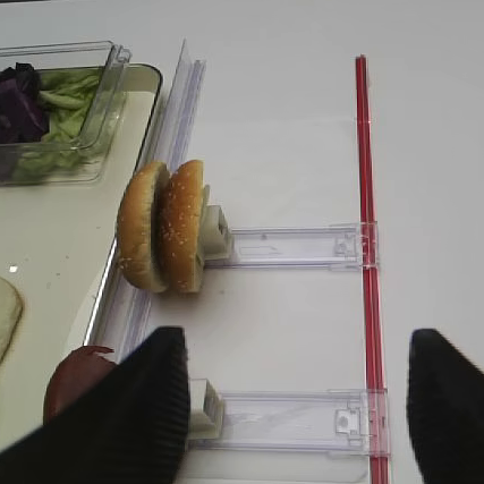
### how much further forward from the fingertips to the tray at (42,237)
30.8 cm more.

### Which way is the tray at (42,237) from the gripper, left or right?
For the tray at (42,237), it's left.

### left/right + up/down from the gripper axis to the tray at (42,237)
Move 20.2 cm to the left and 10.4 cm down.

